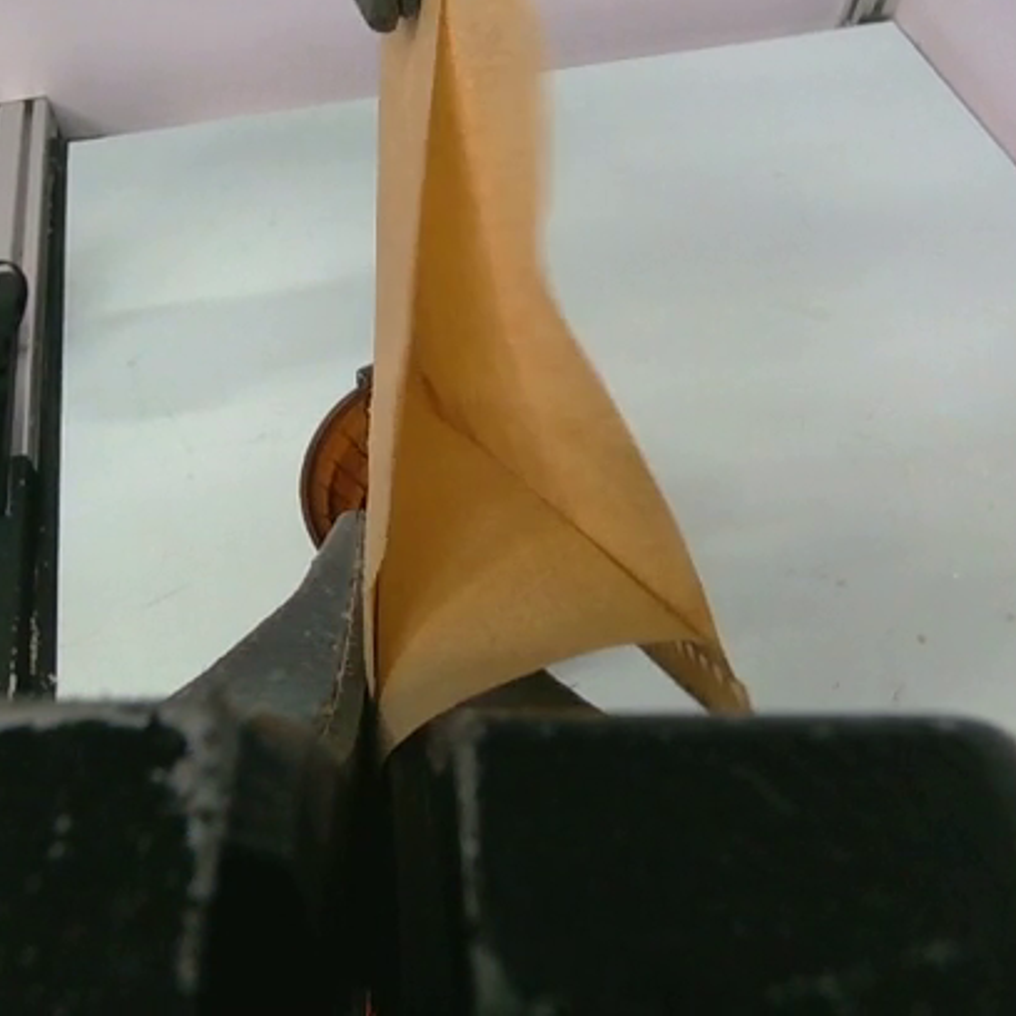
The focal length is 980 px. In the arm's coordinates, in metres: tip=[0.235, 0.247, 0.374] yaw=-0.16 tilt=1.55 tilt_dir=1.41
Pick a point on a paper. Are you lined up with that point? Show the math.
Paper: pixel (489, 606)
Going straight down, the gripper lands at: (403, 954)
Offset right in the image ≈ 0.012 m
Offset up in the image ≈ -0.036 m, ignoring height (the point only appears above the landing spot because of the viewpoint)
Image right, in the arm's axes = (cos(yaw), sin(yaw)) = (cos(-0.16), sin(-0.16)) = (0.987, -0.159)
Image up, in the arm's axes = (-sin(yaw), cos(yaw)) = (0.159, 0.987)
Move = offset right × image right + offset up × image up = 0.012 × (0.987, -0.159) + (-0.036) × (0.159, 0.987) = (0.006, -0.037) m
New position = tip + move = (0.235, 0.247) + (0.006, -0.037) = (0.241, 0.210) m
Length of the move = √(0.006² + (-0.037)²) = 0.037 m
Lined up (within 0.02 m)? 0.037 ≥ 0.02, so no
